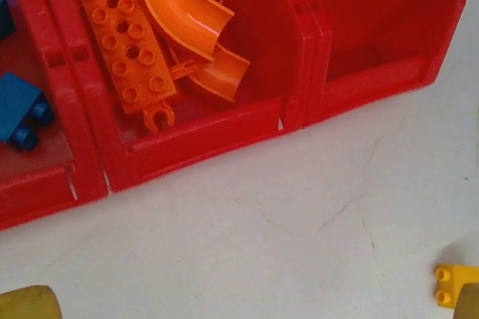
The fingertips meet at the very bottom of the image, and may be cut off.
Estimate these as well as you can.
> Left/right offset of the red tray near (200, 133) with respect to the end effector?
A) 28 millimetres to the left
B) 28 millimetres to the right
A
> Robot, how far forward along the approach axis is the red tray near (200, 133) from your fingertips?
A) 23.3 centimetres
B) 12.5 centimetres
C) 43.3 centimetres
B
